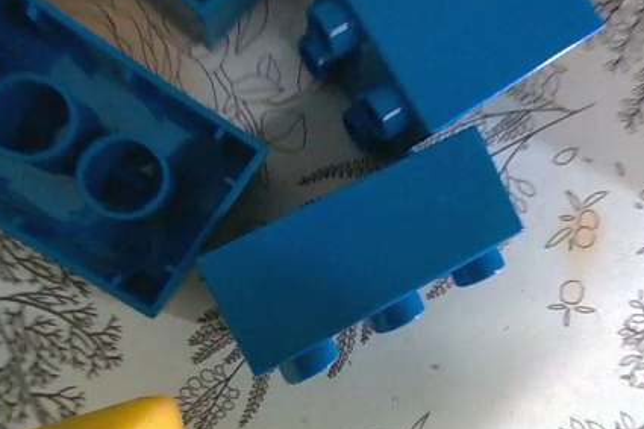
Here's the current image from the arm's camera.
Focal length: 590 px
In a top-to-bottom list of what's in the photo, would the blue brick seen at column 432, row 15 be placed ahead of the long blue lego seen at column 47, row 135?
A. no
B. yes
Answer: B. yes
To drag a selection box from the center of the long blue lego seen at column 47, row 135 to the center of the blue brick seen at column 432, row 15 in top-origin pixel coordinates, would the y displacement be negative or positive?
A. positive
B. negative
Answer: B. negative
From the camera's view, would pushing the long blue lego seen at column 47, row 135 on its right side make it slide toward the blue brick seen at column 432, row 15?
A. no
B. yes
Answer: A. no
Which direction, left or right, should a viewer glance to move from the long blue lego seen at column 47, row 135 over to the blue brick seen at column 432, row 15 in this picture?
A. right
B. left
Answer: A. right
